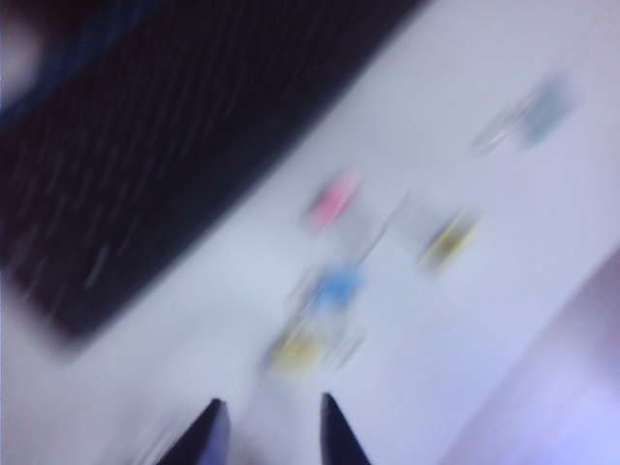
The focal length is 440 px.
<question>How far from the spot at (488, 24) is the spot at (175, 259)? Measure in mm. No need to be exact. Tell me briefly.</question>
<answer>The straight-line distance between the spot at (175, 259) and the spot at (488, 24) is 285 mm.</answer>
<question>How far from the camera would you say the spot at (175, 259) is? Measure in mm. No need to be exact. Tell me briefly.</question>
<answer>The spot at (175, 259) is at a depth of 277 mm.</answer>
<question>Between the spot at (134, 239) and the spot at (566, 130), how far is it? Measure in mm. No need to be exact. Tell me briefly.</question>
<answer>The estimated distance from the spot at (134, 239) to the spot at (566, 130) is 299 mm.</answer>
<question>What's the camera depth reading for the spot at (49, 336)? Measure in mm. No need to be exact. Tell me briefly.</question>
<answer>The distance between the lens and the spot at (49, 336) is 255 mm.</answer>
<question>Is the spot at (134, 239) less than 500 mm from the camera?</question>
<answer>yes</answer>
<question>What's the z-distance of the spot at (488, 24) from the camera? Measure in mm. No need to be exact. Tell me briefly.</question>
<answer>The depth of the spot at (488, 24) is 334 mm.</answer>
